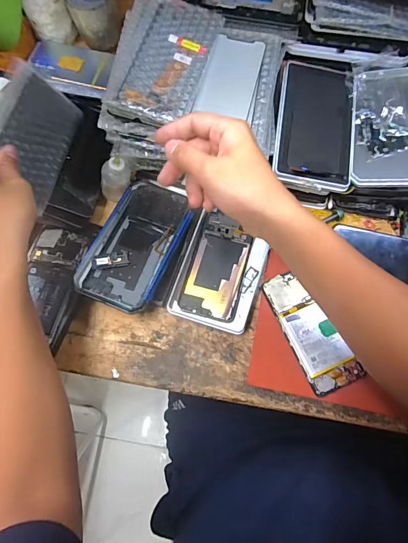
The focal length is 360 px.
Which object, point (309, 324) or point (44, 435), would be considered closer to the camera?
point (44, 435)

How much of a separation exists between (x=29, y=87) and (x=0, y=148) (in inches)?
3.76

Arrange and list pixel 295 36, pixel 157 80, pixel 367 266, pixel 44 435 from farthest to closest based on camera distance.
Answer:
pixel 295 36
pixel 157 80
pixel 44 435
pixel 367 266

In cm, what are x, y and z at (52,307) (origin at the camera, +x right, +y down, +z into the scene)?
(-18.4, 4.5, 44.5)

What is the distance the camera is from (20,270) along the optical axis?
0.343 metres

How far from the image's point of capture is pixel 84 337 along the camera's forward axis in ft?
1.504

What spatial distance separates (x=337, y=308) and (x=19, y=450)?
31.3cm

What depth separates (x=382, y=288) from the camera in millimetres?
296

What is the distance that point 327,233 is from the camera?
0.299 m

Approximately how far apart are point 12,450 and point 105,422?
0.784 metres

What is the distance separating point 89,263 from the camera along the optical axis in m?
0.442

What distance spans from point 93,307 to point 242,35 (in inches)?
15.49

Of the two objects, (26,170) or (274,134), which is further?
(274,134)

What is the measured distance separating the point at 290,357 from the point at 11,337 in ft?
0.992

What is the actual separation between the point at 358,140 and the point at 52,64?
473mm

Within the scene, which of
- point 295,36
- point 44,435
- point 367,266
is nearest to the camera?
point 367,266

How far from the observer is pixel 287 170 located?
442 millimetres

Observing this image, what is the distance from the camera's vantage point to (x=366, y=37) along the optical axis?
0.465m

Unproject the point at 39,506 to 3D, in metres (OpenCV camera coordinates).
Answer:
(-0.141, 0.204, 0.314)

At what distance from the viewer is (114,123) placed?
41.0cm

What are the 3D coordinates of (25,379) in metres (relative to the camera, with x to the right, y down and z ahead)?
(-0.166, 0.101, 0.340)

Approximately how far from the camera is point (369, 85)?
0.465 metres

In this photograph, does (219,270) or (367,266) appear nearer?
(367,266)
